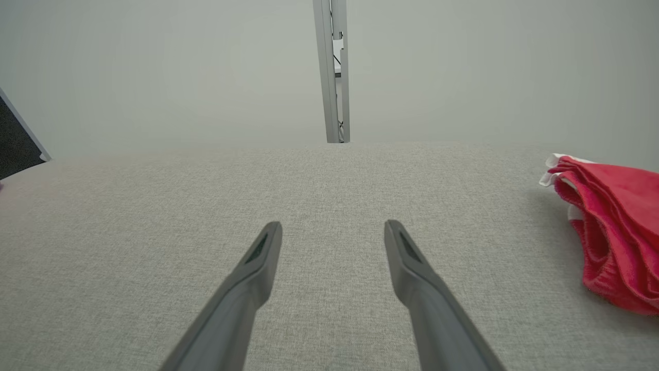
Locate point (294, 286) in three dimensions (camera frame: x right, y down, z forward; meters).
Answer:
(-0.026, 0.060, 0.189)

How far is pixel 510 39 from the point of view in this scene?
53.3 centimetres

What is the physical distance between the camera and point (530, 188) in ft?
0.89

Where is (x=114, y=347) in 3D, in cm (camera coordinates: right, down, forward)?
(-14.3, 9.5, 16.3)

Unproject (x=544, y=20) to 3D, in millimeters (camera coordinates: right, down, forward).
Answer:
(451, -387, 502)

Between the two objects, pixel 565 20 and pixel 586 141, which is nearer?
pixel 565 20

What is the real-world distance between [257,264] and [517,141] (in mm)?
800

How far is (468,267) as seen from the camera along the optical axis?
0.19 metres

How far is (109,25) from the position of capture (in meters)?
0.59

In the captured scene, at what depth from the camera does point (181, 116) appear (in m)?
0.71

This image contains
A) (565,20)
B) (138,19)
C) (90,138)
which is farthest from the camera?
(90,138)

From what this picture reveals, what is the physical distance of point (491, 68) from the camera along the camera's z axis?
0.57 meters

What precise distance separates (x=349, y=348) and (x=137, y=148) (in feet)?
3.01

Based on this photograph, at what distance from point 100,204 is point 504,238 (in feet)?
1.44

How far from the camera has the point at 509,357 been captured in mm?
144

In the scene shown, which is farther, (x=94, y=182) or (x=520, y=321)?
(x=94, y=182)

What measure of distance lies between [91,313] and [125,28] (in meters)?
0.73

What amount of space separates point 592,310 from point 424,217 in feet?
0.43

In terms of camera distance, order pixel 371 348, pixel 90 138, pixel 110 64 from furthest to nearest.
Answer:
pixel 90 138 > pixel 110 64 > pixel 371 348

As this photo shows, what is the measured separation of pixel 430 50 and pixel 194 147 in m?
0.69

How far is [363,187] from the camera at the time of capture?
0.29m

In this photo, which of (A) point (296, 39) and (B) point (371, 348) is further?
(A) point (296, 39)

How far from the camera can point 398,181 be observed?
294 millimetres
